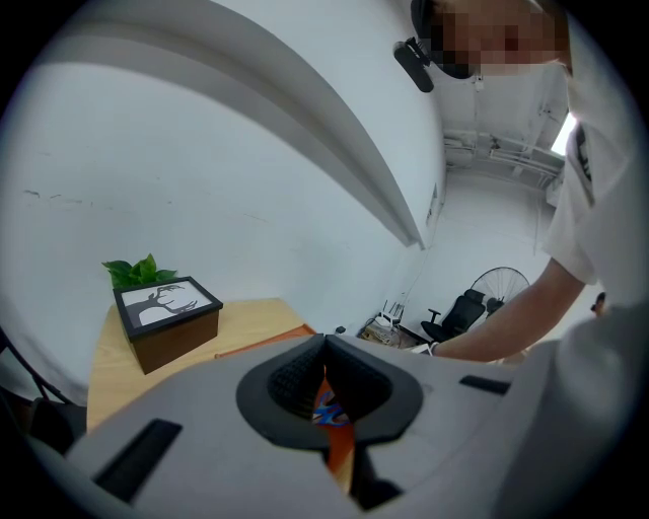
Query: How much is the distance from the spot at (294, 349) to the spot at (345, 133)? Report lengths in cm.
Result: approximately 73.7 cm
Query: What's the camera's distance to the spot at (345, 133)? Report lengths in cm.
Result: approximately 52.7 cm
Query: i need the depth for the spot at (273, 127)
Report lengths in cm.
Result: approximately 40.3 cm
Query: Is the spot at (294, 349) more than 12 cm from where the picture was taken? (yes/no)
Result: no
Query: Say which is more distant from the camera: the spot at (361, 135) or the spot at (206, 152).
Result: the spot at (361, 135)
